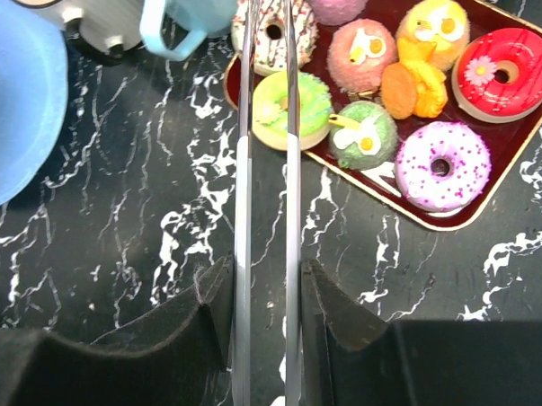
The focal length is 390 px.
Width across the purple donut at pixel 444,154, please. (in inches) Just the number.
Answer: 3
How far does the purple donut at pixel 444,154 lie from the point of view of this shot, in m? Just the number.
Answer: 0.29
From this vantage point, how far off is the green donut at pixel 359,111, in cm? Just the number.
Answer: 30
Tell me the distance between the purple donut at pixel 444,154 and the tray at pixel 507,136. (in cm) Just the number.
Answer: 6
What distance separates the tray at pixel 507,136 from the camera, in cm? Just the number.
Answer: 31
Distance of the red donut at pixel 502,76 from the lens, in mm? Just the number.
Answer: 289
